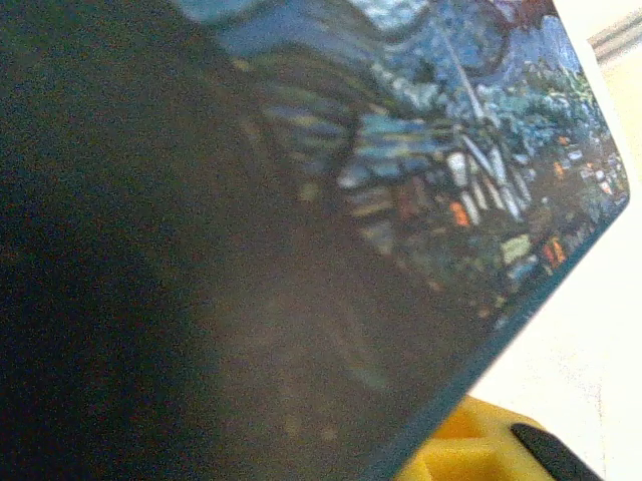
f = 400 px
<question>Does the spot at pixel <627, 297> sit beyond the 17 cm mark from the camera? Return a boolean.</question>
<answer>True</answer>
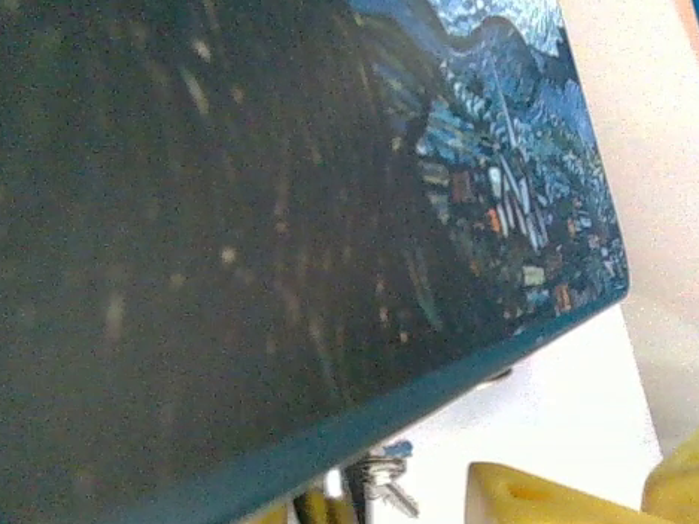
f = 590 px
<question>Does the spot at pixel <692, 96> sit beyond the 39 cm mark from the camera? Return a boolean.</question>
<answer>True</answer>
